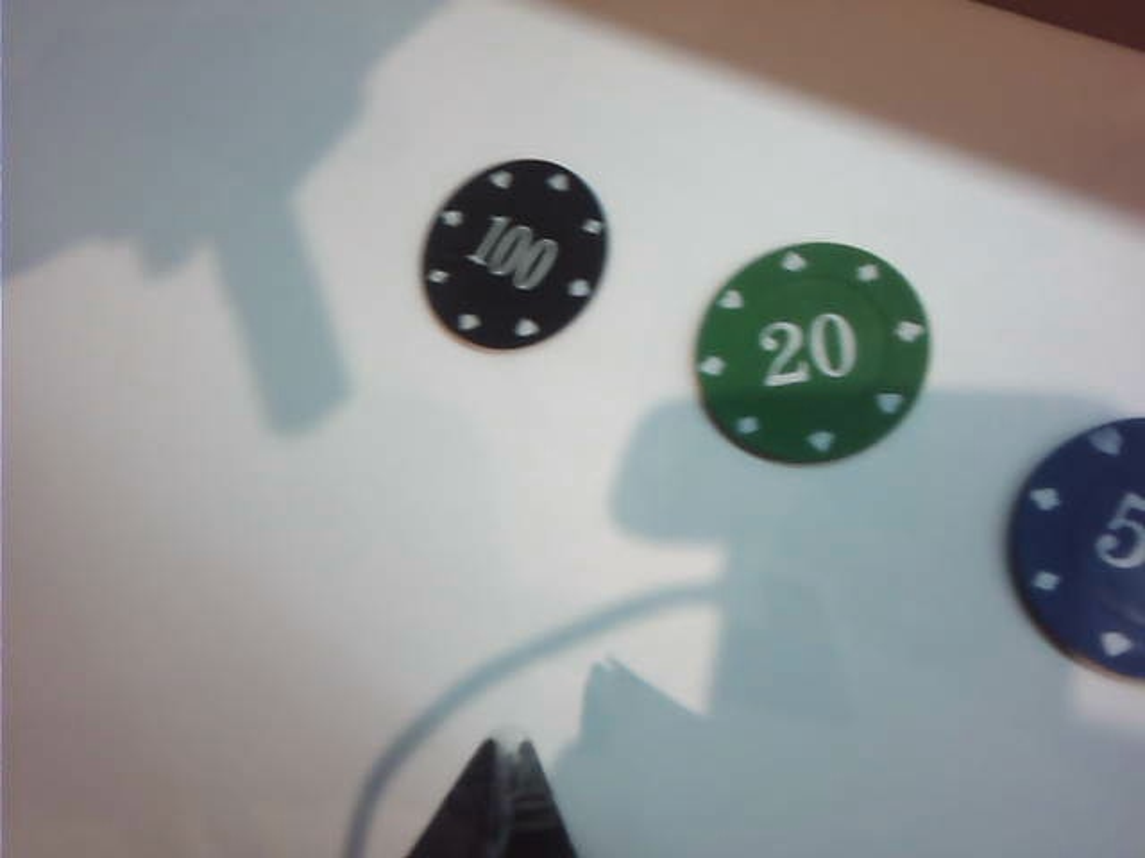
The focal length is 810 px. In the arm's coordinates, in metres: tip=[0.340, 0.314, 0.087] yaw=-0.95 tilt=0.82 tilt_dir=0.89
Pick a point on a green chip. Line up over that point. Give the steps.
Green chip: at (813, 349)
Spot straight below the gripper: (607, 705)
Error right in the image ≈ 0.037 m
Error up in the image ≈ 0.061 m
Image right, in the arm's axes = (cos(yaw), sin(yaw)) = (cos(-0.95), sin(-0.95)) = (0.582, -0.813)
Image up, in the arm's axes = (-sin(yaw), cos(yaw)) = (0.813, 0.582)
Move = error right × image right + error up × image up = 0.037 × (0.582, -0.813) + 0.061 × (0.813, 0.582) = (0.071, 0.005) m
Target = tip + move = (0.340, 0.314) + (0.071, 0.005) = (0.411, 0.319) m
Distance to move = √(0.071² + 0.005²) = 0.071 m
Lined up before the move (within 0.02 m)? 0.071 ≥ 0.02, so no
